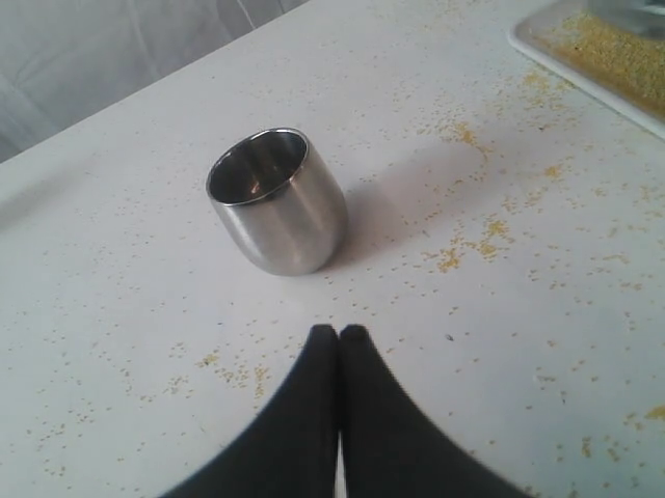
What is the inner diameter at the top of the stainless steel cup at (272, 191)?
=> 6.1 cm.
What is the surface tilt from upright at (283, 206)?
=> 5°.
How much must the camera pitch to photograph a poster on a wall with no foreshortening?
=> 43°.
